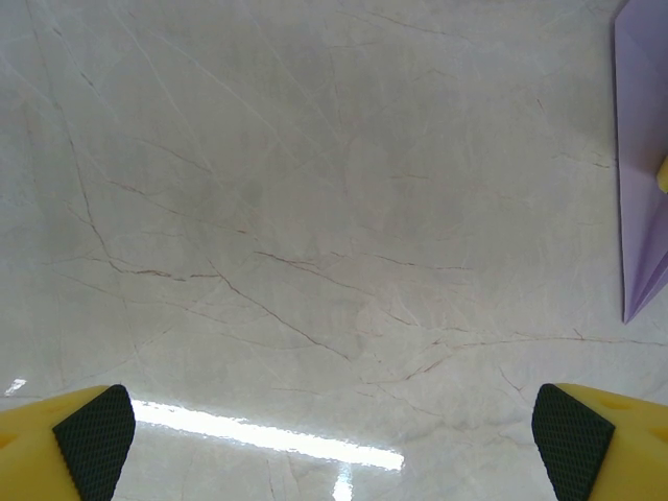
How far is the paper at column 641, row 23 from where the fingertips are?
Options: 0.35 meters | 0.21 meters | 0.56 meters
0.21 meters
